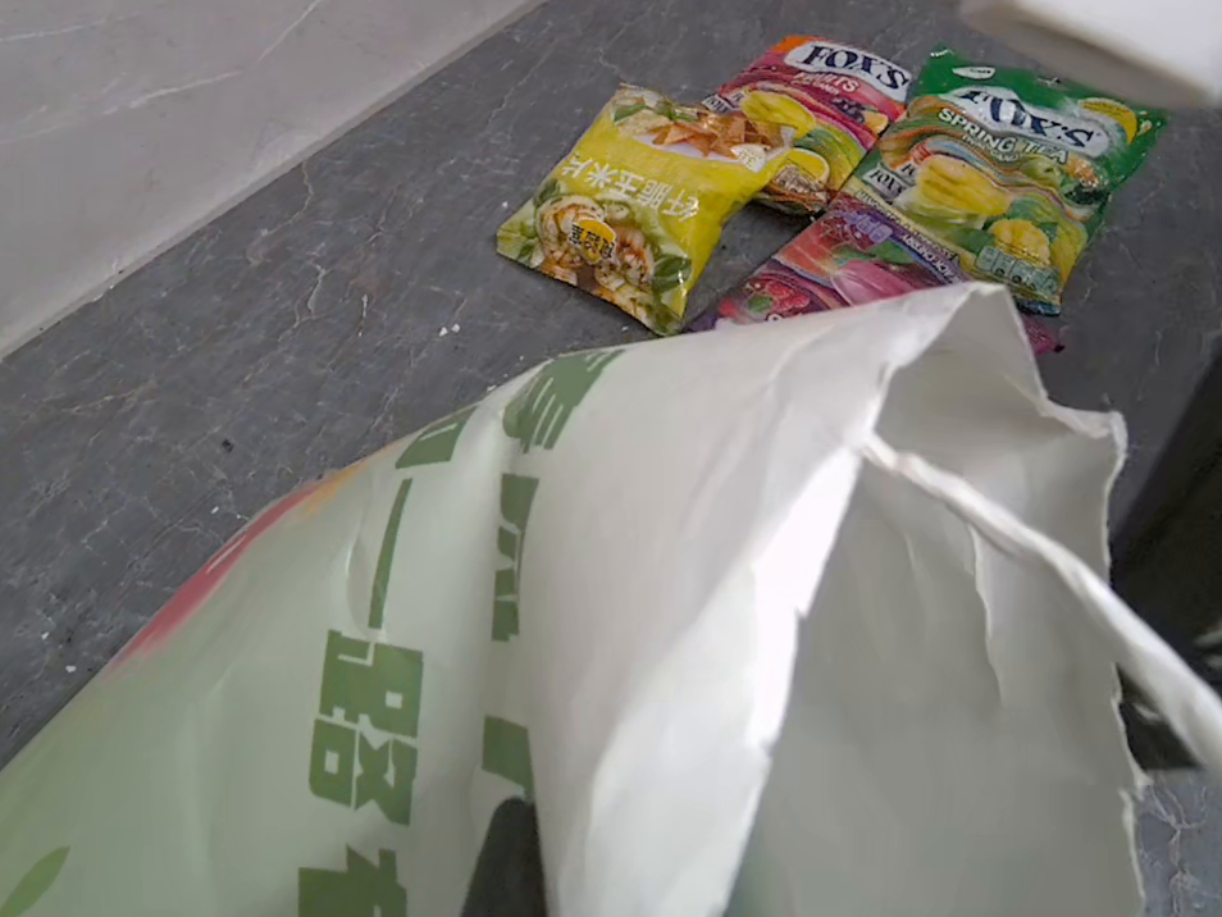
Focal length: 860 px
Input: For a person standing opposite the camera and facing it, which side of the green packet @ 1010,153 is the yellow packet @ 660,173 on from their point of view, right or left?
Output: right
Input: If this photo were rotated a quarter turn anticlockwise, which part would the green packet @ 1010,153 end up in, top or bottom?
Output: top
